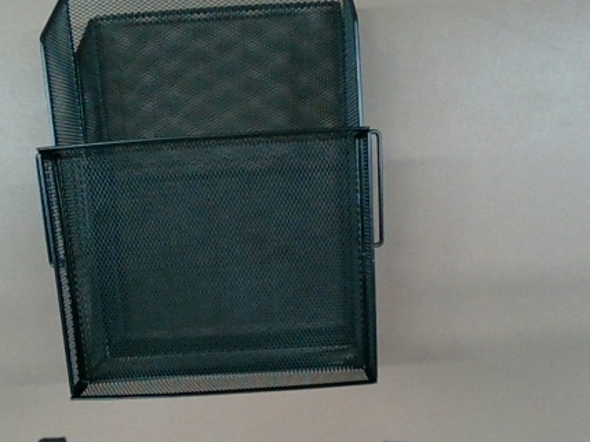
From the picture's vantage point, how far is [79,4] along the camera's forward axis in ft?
1.524

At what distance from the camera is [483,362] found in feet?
1.895

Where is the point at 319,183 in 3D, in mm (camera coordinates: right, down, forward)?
(24, -37, 545)

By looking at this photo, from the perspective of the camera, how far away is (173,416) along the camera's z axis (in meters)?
0.566

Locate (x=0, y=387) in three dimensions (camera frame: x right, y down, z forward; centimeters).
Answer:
(-32.3, 18.3, 55.4)

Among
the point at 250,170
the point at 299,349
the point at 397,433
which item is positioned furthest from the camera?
the point at 397,433

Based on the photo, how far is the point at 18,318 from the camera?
54.9 cm

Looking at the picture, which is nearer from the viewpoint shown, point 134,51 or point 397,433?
point 134,51

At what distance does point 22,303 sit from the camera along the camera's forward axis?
54.8 centimetres

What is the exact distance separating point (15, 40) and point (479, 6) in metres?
0.459

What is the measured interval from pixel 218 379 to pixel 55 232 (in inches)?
6.94

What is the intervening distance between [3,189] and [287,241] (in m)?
0.299

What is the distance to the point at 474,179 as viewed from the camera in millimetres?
561

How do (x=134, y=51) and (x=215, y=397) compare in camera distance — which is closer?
(x=134, y=51)

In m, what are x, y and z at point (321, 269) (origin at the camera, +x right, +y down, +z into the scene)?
(0.027, 0.050, 0.551)

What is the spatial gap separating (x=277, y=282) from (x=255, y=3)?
0.276 meters

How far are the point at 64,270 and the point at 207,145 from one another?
153mm

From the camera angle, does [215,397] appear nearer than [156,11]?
No

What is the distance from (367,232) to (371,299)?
0.054 metres

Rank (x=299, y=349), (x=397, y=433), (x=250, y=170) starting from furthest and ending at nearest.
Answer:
1. (x=397, y=433)
2. (x=250, y=170)
3. (x=299, y=349)

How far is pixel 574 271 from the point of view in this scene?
574 mm

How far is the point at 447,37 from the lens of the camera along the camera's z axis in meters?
0.548

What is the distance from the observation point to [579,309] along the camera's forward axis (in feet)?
1.896
